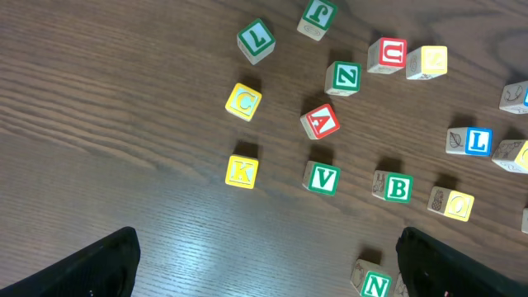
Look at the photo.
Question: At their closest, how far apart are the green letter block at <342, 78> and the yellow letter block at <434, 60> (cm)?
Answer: ~6.9cm.

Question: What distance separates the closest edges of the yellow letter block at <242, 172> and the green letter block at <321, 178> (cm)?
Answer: ~5.4cm.

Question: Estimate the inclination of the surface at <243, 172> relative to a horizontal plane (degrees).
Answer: ~1°.

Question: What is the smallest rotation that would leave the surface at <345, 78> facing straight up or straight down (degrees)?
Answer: ~1°.

